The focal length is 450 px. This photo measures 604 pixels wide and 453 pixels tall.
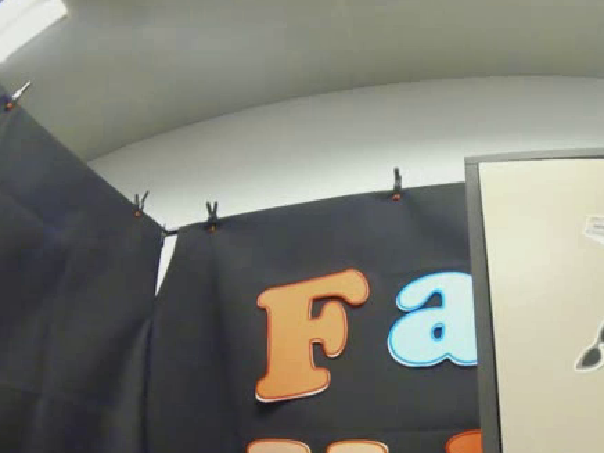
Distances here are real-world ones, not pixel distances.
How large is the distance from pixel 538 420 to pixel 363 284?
0.664m

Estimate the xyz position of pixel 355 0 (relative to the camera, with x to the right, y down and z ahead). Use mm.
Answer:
(124, -1228, 1861)

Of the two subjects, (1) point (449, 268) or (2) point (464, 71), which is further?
(2) point (464, 71)

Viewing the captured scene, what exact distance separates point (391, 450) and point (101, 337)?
725 millimetres

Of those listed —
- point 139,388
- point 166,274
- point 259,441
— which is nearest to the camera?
point 259,441

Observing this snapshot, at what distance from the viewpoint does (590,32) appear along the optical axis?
1673 millimetres

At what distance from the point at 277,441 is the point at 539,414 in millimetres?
643

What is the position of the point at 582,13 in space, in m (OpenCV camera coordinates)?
(1.133, -1.265, 1.591)

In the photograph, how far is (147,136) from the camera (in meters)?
2.951

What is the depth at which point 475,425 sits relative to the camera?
2.067 ft

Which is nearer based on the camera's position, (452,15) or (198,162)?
(452,15)

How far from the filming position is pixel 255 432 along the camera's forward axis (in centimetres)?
82.3

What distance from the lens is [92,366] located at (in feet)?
2.949

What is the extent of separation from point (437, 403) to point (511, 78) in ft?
6.762

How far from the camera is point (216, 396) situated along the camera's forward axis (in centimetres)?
94.2

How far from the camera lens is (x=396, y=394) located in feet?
2.421

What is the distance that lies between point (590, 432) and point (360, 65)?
234.1 centimetres

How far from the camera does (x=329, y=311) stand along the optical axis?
3.042 ft

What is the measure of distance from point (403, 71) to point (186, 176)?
1324 mm

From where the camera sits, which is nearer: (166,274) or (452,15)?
(166,274)

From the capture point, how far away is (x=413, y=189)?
1.111 metres

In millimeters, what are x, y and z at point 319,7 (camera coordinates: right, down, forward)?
(-33, -1207, 1921)

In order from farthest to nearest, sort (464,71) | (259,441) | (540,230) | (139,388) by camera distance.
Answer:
(464,71) > (139,388) > (259,441) > (540,230)
